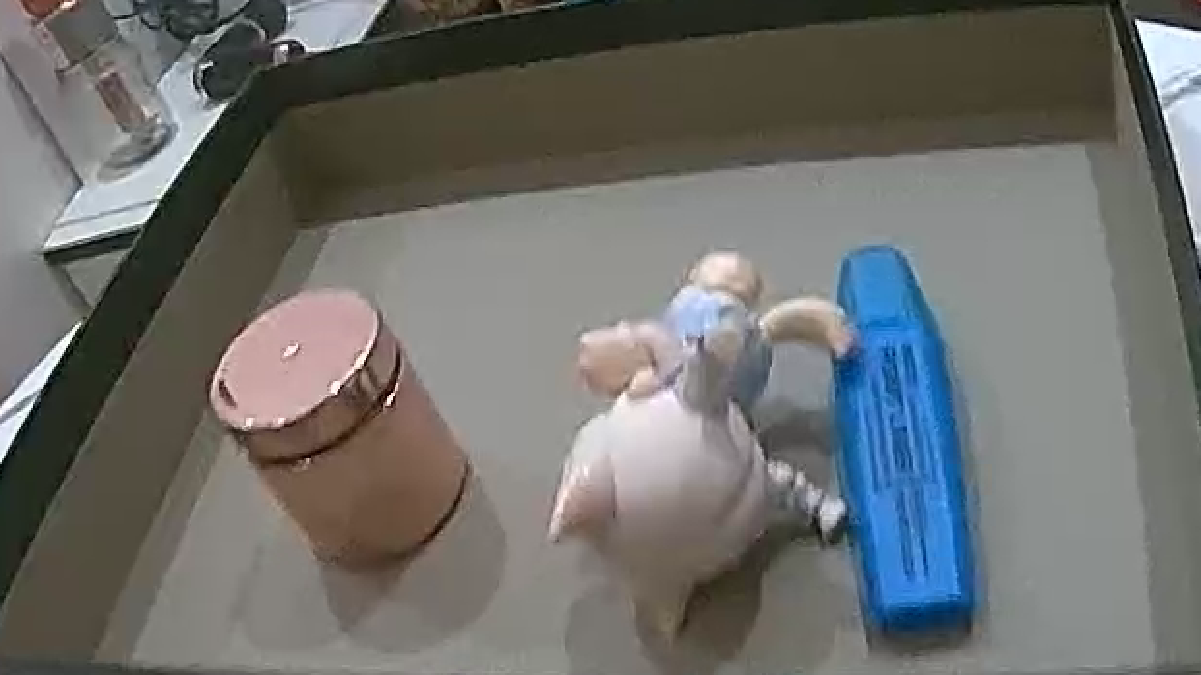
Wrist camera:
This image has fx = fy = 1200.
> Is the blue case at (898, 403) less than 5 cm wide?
yes
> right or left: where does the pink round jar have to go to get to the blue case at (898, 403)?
right
